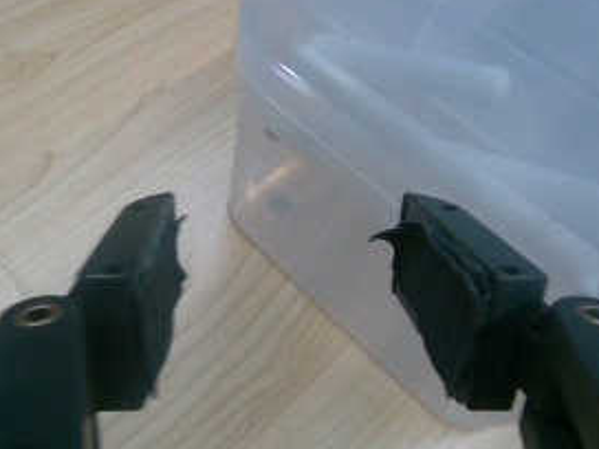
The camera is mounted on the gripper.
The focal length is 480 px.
Q1. Report the depth value at the surface at <423, 238>.
(a) 4 inches (b) 6 inches
A1. a

Q2. What's the distance to the surface at <547, 408> from the camera position?
(a) 3 inches (b) 6 inches
A2. a

Q3. Is it the surface at <49, 91> or the surface at <23, 351> that's farther from the camera?
(a) the surface at <49, 91> (b) the surface at <23, 351>
A3. a

Q4. The surface at <3, 97>: less than 8 inches from camera?
(a) Yes (b) No
A4. b

Q5. So is the surface at <111, 348> further from the camera than 1.7 inches, would you say?
(a) Yes (b) No
A5. a

